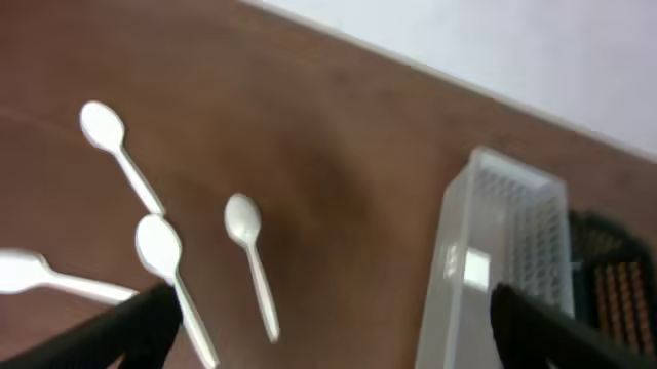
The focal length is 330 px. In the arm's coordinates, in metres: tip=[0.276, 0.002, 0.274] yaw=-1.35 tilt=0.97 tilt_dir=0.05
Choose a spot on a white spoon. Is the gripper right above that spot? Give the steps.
White spoon: pixel (26, 272)
Where the gripper would land: (260, 346)
Gap right in the image ≈ -0.230 m
Gap up in the image ≈ 0.059 m
Image right, in the arm's axes = (cos(yaw), sin(yaw)) = (cos(-1.35), sin(-1.35)) = (0.219, -0.976)
Image up, in the arm's axes = (-sin(yaw), cos(yaw)) = (0.976, 0.219)
Move = gap right * image right + gap up * image up = -0.230 * (0.219, -0.976) + 0.059 * (0.976, 0.219) = (0.007, 0.237) m
Goal = tip + move = (0.276, 0.002) + (0.007, 0.237) = (0.283, 0.239) m
Distance to move = sqrt(0.007^2 + 0.237^2) = 0.237 m
Lined up (within 0.02 m)? 0.237 >= 0.02, so no
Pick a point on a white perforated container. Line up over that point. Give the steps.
White perforated container: pixel (503, 241)
Where the gripper would land: (260, 346)
Gap right in the image ≈ 0.318 m
Gap up in the image ≈ 0.138 m
Image right, in the arm's axes = (cos(yaw), sin(yaw)) = (cos(-1.35), sin(-1.35)) = (0.219, -0.976)
Image up, in the arm's axes = (-sin(yaw), cos(yaw)) = (0.976, 0.219)
Move = gap right * image right + gap up * image up = 0.318 * (0.219, -0.976) + 0.138 * (0.976, 0.219) = (0.204, -0.280) m
Goal = tip + move = (0.276, 0.002) + (0.204, -0.280) = (0.480, -0.278) m
Distance to move = sqrt(0.204^2 + (-0.280)^2) = 0.346 m
Lined up to begin with (within 0.02 m)? 0.346 >= 0.02, so no
